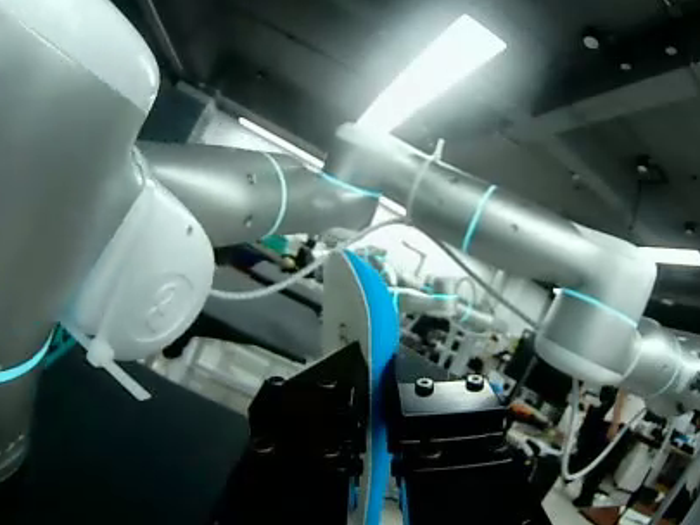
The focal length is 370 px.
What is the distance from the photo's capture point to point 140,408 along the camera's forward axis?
1.776 feet

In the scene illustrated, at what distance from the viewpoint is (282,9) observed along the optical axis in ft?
8.772

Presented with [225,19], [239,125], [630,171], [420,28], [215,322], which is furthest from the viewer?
[239,125]

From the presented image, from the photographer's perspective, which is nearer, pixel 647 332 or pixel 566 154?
pixel 647 332

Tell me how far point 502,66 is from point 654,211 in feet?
7.600

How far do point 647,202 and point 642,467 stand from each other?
2663 millimetres

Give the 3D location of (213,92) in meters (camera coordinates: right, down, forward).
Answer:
(-1.893, -2.234, 4.306)

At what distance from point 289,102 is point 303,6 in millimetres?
1843

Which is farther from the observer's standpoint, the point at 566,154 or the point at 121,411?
the point at 566,154

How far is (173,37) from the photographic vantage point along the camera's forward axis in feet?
10.797

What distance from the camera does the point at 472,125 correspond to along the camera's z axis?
3.069 m

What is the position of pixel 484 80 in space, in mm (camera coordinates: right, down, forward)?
(1040, -1398, 2436)

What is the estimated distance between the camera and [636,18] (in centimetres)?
118.3

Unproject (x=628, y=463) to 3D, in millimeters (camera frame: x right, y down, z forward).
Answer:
(2506, 2017, 2283)

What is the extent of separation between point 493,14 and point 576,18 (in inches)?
21.92

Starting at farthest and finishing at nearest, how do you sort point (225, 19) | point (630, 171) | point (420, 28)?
point (225, 19) → point (630, 171) → point (420, 28)

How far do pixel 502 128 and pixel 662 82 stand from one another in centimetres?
157.3

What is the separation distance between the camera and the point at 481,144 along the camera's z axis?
3274mm

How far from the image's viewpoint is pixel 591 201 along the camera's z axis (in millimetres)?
3175

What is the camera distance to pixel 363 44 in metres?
2.699

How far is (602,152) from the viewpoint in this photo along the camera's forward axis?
2.512 m

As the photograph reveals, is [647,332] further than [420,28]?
No

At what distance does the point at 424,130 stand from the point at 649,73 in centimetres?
242.2
